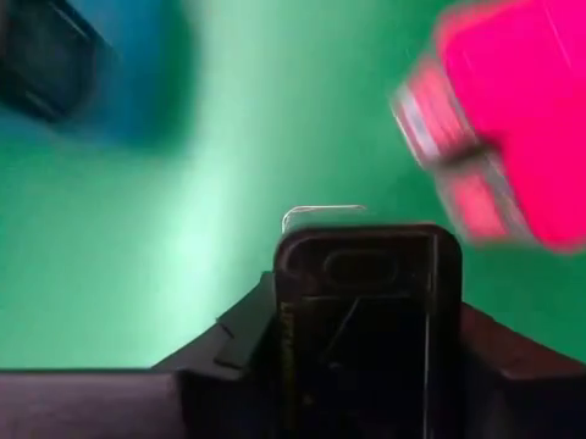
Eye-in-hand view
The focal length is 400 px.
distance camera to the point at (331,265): 73 mm
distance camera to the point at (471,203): 180 mm
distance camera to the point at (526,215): 143 mm
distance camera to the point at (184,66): 224 mm
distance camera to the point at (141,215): 221 mm
